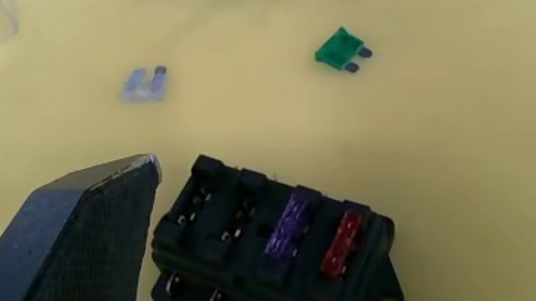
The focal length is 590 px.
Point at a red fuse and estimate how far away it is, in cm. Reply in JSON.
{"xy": [345, 240], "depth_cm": 15.3}
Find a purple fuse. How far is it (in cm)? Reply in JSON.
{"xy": [293, 221], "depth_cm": 15.9}
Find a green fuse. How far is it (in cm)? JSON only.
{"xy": [339, 54], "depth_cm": 23.5}
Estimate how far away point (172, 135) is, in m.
0.222
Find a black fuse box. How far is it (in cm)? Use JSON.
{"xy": [279, 266], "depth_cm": 15.3}
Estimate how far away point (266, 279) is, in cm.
15.2
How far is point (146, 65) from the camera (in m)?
0.243
